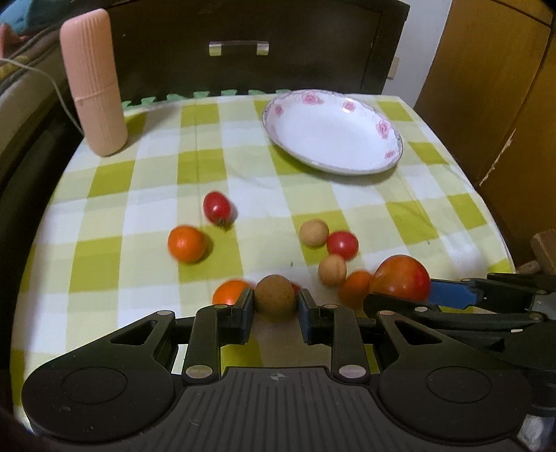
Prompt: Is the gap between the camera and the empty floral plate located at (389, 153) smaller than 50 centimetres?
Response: yes

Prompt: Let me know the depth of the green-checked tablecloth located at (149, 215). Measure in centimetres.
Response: 23.7

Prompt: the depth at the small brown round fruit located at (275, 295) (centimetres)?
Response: 14.3

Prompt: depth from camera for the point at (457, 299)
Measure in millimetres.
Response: 141

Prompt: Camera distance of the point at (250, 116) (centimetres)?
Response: 34.9

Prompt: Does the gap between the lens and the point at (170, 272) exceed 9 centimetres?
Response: yes

